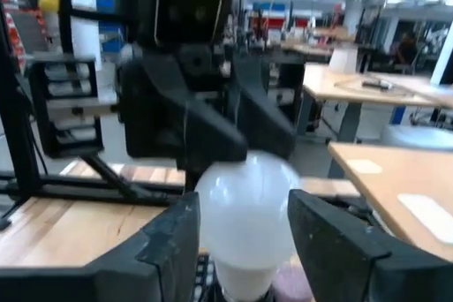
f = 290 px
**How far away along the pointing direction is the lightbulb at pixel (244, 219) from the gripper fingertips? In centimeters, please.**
1.1 cm

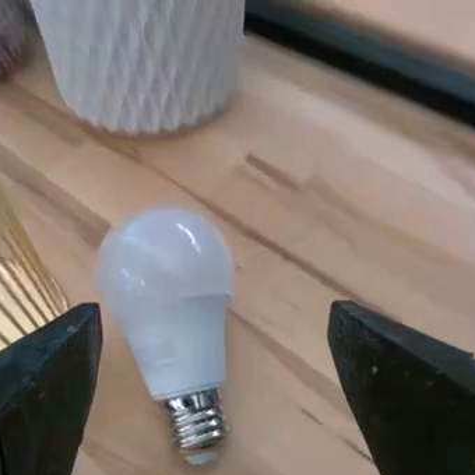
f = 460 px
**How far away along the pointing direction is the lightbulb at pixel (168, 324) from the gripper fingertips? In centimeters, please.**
5.3 cm

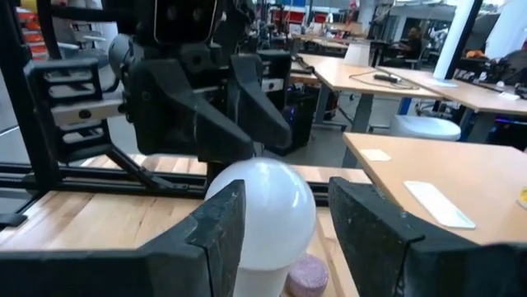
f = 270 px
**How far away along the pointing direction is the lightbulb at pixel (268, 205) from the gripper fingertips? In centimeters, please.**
1.1 cm

